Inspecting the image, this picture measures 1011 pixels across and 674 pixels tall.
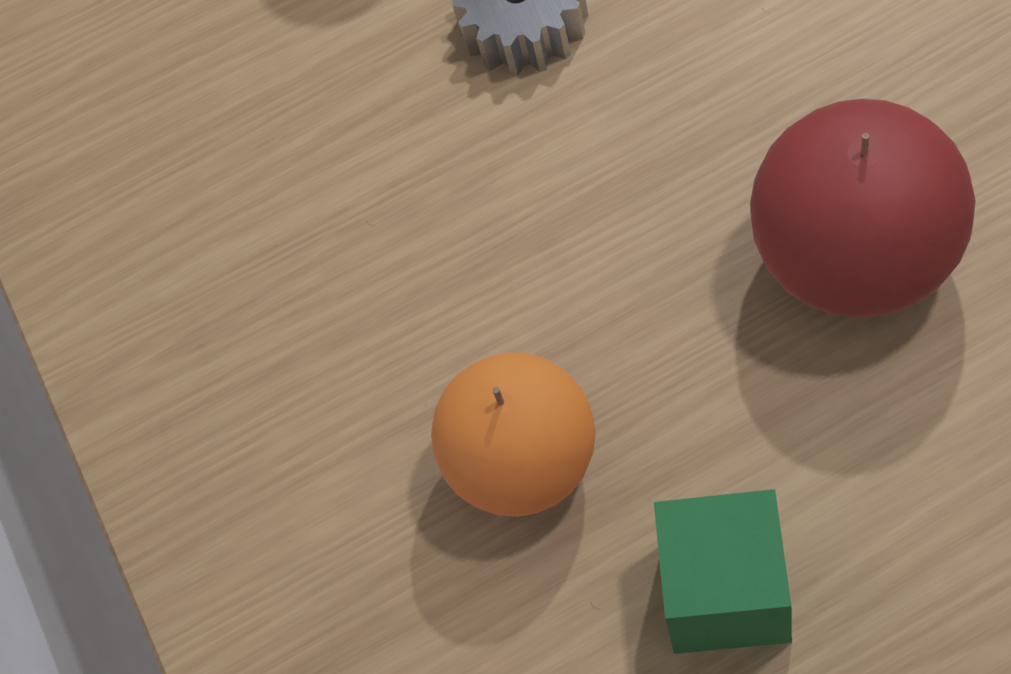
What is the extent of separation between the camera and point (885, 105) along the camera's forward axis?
56.7 centimetres

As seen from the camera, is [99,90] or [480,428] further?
[99,90]

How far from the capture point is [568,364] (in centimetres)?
61.6

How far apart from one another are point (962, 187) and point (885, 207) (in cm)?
3.4

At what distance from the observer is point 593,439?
1.869ft

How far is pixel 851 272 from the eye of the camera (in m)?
0.554

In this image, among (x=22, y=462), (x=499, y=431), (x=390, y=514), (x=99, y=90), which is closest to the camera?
(x=499, y=431)

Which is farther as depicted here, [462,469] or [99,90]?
[99,90]

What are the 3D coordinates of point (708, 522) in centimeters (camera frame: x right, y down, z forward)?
(6.9, 6.3, 53.3)

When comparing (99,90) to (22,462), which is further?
(22,462)

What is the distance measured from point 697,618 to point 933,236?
157mm

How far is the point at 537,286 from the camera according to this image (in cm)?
63.4

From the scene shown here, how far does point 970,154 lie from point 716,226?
0.346ft

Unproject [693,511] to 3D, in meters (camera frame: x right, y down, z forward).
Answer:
(0.064, 0.060, 0.535)

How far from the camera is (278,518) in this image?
0.606 metres

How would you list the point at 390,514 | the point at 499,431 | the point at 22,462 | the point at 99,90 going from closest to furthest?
the point at 499,431 < the point at 390,514 < the point at 99,90 < the point at 22,462

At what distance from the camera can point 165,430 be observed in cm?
63.2

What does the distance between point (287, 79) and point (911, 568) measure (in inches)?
13.64

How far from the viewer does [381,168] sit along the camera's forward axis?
2.212ft

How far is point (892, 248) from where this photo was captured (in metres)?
0.547

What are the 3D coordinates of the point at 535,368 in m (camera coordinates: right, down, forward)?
(0.011, 0.011, 0.561)

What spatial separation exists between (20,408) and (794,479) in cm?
45.1

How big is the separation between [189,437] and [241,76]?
17.8 cm
